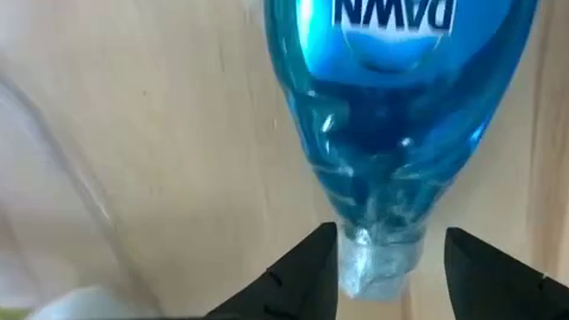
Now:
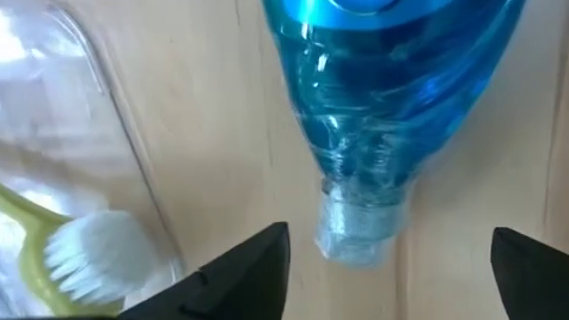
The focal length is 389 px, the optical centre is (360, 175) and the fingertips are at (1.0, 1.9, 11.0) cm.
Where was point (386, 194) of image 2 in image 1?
[412, 232]
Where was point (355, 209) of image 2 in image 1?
[381, 250]
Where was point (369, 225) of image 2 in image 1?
[396, 262]
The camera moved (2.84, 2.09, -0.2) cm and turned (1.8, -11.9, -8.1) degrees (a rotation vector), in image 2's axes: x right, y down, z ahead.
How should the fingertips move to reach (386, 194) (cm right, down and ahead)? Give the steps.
Same point in image 1: (412, 232)
Lens distortion: small
Without the rotation = (412, 232) rotated by (-1.8, 11.9, 8.1) degrees = (488, 261)
Disparity in x = 488 - 386 = 102 px
Pixels from centre = 488 - 360 = 128 px
Depth = (focal length · move right - pixels from centre · move ahead) / disparity = (389 · 2.84 - 128 · (-0.2)) / 102 = (1104.76 - (-25.6)) / 102 = 1130.36 / 102 = 11.1 cm
Right of the camera = (x - centre x) · depth / focal length = (386 - 360) · 11.1 / 389 = 0.7 cm
Down from the camera = (y - centre y) · depth / focal length = (194 - 175) · 11.1 / 389 = 0.5 cm
From the fingertips = (right, down, depth) - fingertips = (0.7, 0.5, 11.1) - (1.0, 1.9, 11.0) = (-0.3, -1.4, 0.1) cm
Would the fingertips close on that exact spot? maybe
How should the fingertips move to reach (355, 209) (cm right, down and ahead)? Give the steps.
Same point in image 1: (381, 250)
Lens distortion: small
Without the rotation = (381, 250) rotated by (-1.8, 11.9, 8.1) degrees = (452, 273)
Disparity in x = 452 - 355 = 97 px
Pixels from centre = 452 - 360 = 92 px
Depth = (focal length · move right - pixels from centre · move ahead) / disparity = (389 · 2.84 - 92 · (-0.2)) / 97 = (1104.76 - (-18.4)) / 97 = 1123.16 / 97 = 11.6 cm
Right of the camera = (x - centre x) · depth / focal length = (355 - 360) · 11.6 / 389 = -0.1 cm
Down from the camera = (y - centre y) · depth / focal length = (209 - 175) · 11.6 / 389 = 1.0 cm
From the fingertips = (right, down, depth) - fingertips = (-0.1, 1.0, 11.6) - (1.0, 1.9, 11.0) = (-1.1, -0.9, 0.6) cm
Would the fingertips close on that exact spot? maybe
